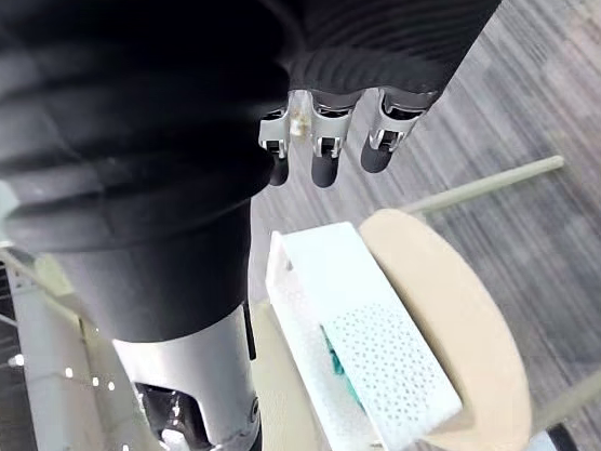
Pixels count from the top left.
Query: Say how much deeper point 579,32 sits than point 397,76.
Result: 50.7 cm
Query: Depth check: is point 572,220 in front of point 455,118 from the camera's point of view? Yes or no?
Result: yes
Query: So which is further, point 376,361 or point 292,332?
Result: point 292,332
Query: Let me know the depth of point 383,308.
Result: 50.3 cm
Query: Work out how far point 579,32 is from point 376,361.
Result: 65.5 cm
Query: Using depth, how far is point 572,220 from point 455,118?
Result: 33.5 cm
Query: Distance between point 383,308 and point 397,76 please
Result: 45.7 cm
